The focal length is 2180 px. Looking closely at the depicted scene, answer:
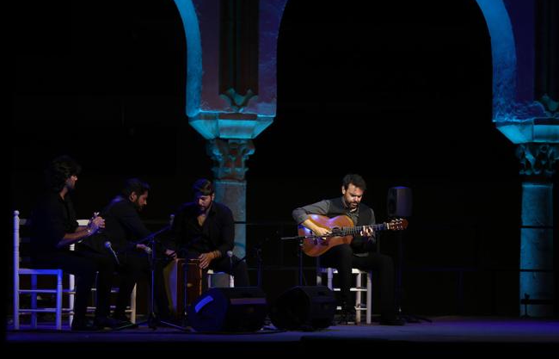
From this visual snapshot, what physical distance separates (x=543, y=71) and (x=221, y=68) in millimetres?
2784

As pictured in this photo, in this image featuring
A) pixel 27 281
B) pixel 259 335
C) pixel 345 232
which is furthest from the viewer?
pixel 27 281

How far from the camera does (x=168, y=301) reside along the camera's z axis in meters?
15.6

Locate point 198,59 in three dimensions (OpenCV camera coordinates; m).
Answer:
(-0.67, -0.99, 17.99)

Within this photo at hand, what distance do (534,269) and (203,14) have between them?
3552mm

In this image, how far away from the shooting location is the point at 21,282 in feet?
79.9

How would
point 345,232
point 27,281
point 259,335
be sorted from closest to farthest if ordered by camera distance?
1. point 259,335
2. point 345,232
3. point 27,281

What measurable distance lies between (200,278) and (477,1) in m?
5.01

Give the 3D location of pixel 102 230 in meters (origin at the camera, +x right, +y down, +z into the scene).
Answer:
(-1.26, 0.36, 15.51)

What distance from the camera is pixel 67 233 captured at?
1482cm

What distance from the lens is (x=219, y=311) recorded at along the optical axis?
46.8 feet

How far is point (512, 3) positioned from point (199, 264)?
4.71 metres

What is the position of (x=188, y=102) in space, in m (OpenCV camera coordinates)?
(-0.77, -0.65, 18.44)

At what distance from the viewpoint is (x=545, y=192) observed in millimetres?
18876

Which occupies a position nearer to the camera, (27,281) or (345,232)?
(345,232)

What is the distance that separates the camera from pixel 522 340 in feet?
39.7

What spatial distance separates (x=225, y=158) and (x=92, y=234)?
3495mm

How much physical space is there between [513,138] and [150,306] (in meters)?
4.59

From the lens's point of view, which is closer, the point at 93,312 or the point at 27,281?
the point at 93,312

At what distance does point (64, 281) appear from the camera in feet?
73.3

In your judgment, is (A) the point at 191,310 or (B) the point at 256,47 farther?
(B) the point at 256,47

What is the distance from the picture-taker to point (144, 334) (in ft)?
45.2

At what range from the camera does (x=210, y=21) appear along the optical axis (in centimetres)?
1791
